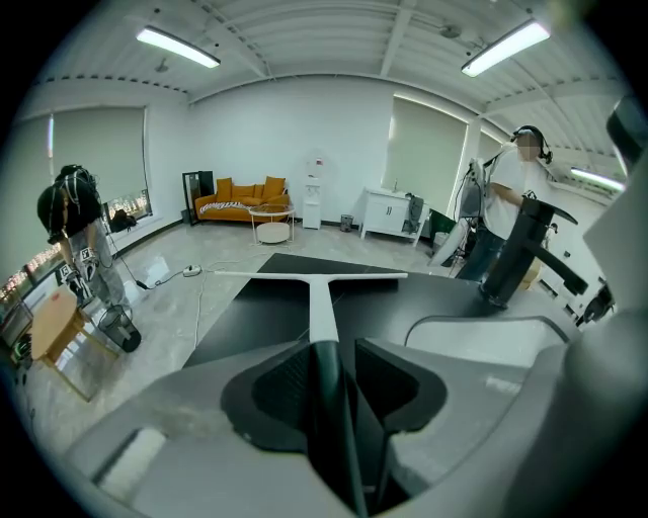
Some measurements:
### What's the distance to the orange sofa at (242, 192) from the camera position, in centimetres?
233.0 cm

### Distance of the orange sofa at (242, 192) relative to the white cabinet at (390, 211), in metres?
2.459 m

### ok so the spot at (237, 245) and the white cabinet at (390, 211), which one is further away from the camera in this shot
the white cabinet at (390, 211)

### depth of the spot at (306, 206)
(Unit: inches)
90.7 in

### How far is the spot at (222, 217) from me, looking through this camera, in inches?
84.7 in

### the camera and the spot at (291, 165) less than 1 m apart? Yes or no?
no

